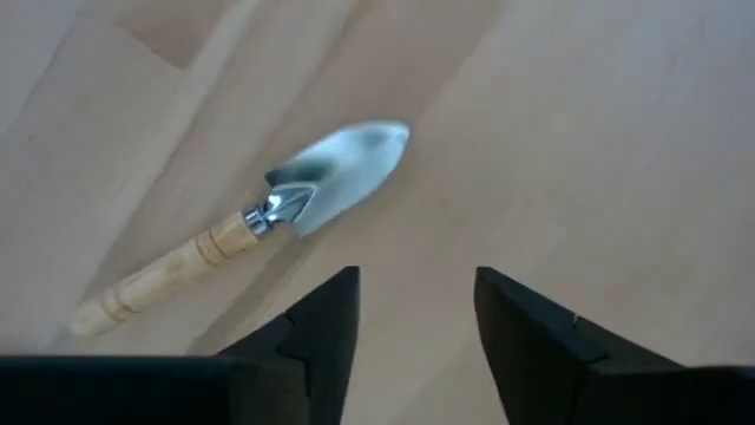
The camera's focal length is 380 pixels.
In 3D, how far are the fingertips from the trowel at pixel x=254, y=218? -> 4.1 inches
